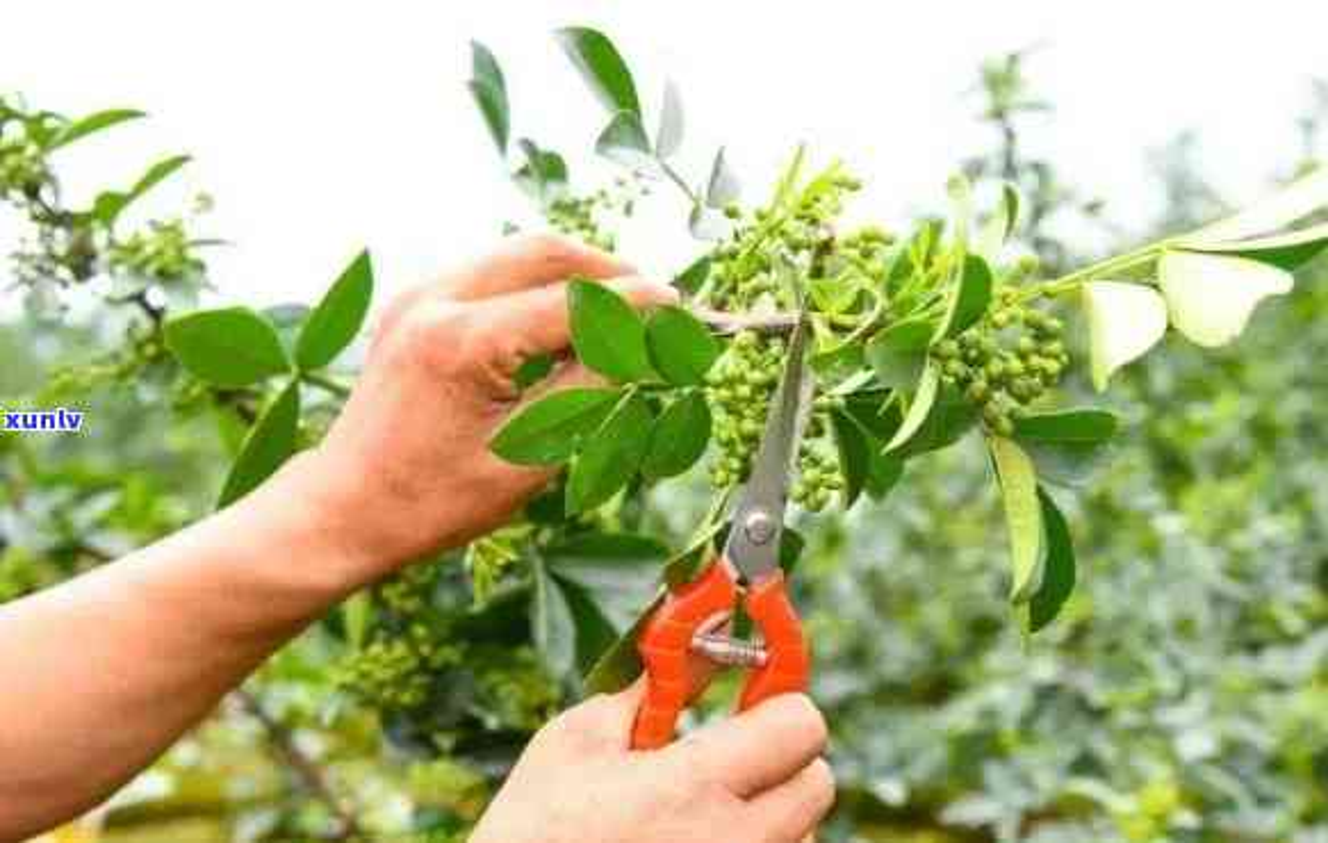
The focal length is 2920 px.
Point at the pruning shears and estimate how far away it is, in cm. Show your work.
Pixel: (732, 582)
Edge pixels: (659, 746), (805, 313)
Span in pixels = sqrt((805 - 659)^2 + (746 - 313)^2) = 457 px
True span: about 14.8 cm
Distance from the camera = focal length * true span / span in pixels = 2920 * 14.8 / 457 = 94.6 cm
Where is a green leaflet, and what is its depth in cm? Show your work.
Pixel: (1019, 516)
Edge pixels: (1010, 440), (1028, 598)
Span in pixels = sqrt((1028 - 1010)^2 + (598 - 440)^2) = 159 px
True span: about 4.8 cm
Distance from the camera = focal length * true span / span in pixels = 2920 * 4.8 / 159 = 88.2 cm
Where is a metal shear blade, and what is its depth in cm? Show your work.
Pixel: (773, 468)
Edge pixels: (746, 579), (805, 313)
Span in pixels = sqrt((805 - 746)^2 + (579 - 313)^2) = 272 px
True span: about 8.7 cm
Distance from the camera = focal length * true span / span in pixels = 2920 * 8.7 / 272 = 93.4 cm
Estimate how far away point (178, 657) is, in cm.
102.5
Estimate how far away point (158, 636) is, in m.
1.02
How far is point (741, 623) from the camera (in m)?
0.99
